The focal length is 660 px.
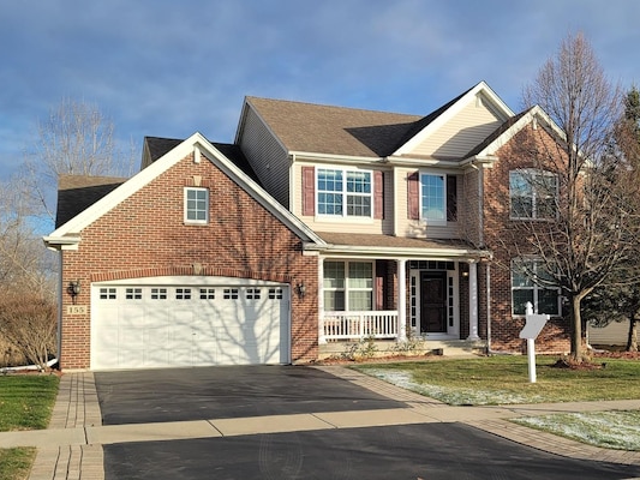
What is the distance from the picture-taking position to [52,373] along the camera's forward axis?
51.6 ft

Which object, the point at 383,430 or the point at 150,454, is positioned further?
the point at 383,430

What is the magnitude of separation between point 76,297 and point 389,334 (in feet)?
30.0

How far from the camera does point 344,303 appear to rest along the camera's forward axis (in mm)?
20960

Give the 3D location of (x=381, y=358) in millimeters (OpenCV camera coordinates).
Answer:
(1740, 3363, 18906)

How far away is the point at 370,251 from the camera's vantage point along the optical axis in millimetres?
19497

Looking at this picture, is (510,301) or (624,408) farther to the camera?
(510,301)

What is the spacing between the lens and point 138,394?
507 inches

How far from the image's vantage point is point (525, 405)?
1205cm

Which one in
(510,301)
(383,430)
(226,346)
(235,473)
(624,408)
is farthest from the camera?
(510,301)

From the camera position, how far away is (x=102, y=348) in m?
16.5

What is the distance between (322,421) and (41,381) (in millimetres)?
7395

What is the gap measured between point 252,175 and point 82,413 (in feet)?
48.2

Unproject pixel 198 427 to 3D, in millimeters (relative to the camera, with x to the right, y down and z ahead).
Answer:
(-1793, 2778, 9806)

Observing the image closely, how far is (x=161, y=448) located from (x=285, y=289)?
10125 mm

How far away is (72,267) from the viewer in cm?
1626

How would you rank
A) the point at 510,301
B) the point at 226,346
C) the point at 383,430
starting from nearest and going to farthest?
the point at 383,430, the point at 226,346, the point at 510,301

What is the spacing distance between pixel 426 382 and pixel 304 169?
8741 mm

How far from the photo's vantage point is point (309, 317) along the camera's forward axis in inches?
727

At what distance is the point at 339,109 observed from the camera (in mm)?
25319

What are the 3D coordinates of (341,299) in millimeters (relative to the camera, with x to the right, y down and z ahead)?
(682, 1879, 21006)

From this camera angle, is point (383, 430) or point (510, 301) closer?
point (383, 430)

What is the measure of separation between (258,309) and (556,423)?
9.59 m
